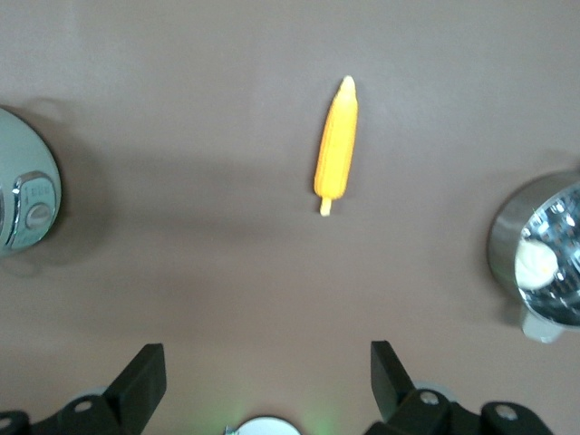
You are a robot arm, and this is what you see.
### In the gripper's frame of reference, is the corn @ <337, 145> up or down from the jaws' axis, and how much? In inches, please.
5.0 up

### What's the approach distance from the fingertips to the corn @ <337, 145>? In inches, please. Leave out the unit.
14.4

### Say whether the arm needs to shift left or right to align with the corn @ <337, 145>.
right

